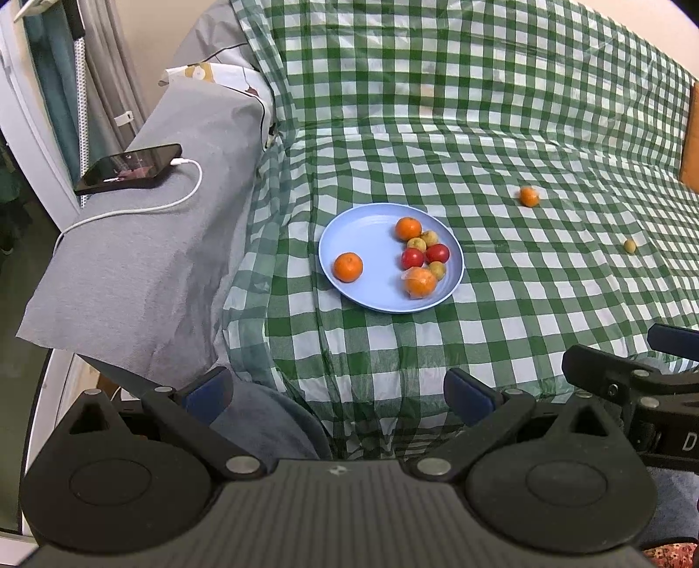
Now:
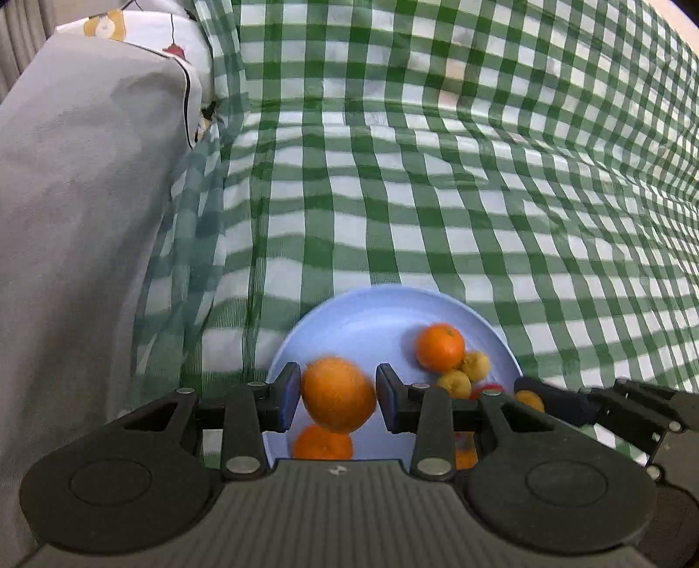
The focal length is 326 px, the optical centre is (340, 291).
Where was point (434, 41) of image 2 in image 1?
[410, 73]
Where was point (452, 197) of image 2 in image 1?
[423, 168]
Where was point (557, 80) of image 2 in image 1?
[503, 84]
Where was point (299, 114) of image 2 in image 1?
[329, 129]
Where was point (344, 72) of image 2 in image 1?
[355, 100]
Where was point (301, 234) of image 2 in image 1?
[335, 185]
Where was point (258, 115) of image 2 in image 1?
[303, 131]
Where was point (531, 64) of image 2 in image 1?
[481, 77]
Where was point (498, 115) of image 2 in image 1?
[463, 117]
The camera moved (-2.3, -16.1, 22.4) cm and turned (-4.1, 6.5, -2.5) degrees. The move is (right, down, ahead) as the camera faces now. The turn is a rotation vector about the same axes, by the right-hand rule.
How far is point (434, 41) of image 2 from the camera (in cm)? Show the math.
Match in image 1: (410, 73)
Lens distortion: too large to triangulate
Depth by eye ~ 35.0 cm
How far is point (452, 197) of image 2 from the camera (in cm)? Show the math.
Match in image 1: (423, 168)
Lens distortion: too large to triangulate
Depth by eye ~ 34.4 cm
